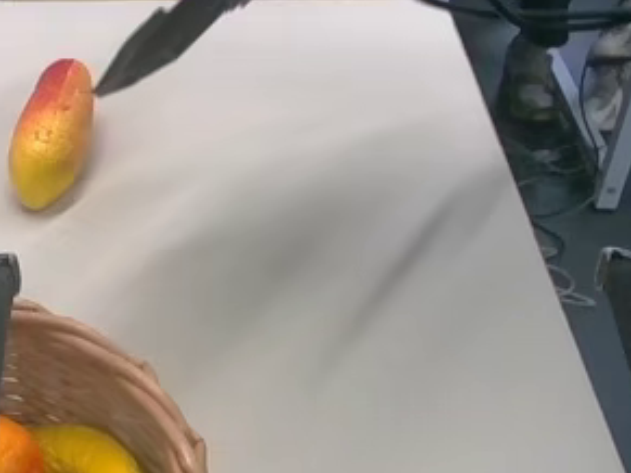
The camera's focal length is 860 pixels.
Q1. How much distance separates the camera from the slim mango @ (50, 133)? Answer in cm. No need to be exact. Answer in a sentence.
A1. In camera coordinates, the slim mango @ (50, 133) has a depth of 51 centimeters.

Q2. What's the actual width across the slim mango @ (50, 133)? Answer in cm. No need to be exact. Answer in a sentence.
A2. The span of the slim mango @ (50, 133) from edge to edge is 5 centimeters.

